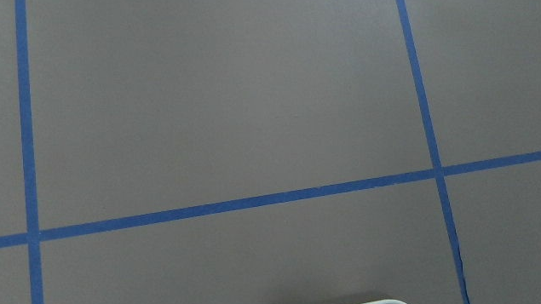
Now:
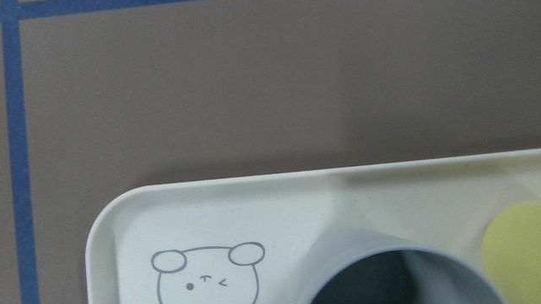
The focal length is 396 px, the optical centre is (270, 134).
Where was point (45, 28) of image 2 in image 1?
[57, 246]
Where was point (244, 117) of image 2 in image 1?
[182, 295]
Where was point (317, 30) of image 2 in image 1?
[226, 237]
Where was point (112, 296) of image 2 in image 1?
out of view
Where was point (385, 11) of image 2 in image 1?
[265, 224]
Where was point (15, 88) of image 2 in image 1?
[37, 286]
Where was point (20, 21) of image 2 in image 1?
[40, 242]
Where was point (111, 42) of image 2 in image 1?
[99, 252]
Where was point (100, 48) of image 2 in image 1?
[93, 256]
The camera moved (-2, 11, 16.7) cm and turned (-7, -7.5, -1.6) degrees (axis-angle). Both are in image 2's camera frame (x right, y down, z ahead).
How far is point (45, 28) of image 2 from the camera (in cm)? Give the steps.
In image 1: (57, 246)
Lens distortion: small
With the camera's turn undone = (57, 246) rotated by (7, 7.5, 1.6) degrees = (122, 186)
Parallax in y = 186 - 28 = 158 px
Pixels from centre = 186 - 134 = 52 px
Depth = (focal length * move down - pixels from centre * move ahead) / parallax = (396 * 11 - 52 * 16.7) / 158 = (4356 - 868.4) / 158 = 3487.6 / 158 = 22.1 cm
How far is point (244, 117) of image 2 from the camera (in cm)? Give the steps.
In image 1: (182, 295)
Lens distortion: small
With the camera's turn undone = (182, 295) rotated by (7, 7.5, 1.6) degrees = (234, 237)
Parallax in y = 237 - 117 = 120 px
Pixels from centre = 237 - 134 = 103 px
Depth = (focal length * move down - pixels from centre * move ahead) / parallax = (396 * 11 - 103 * 16.7) / 120 = (4356 - 1720.1) / 120 = 2635.9 / 120 = 22.0 cm
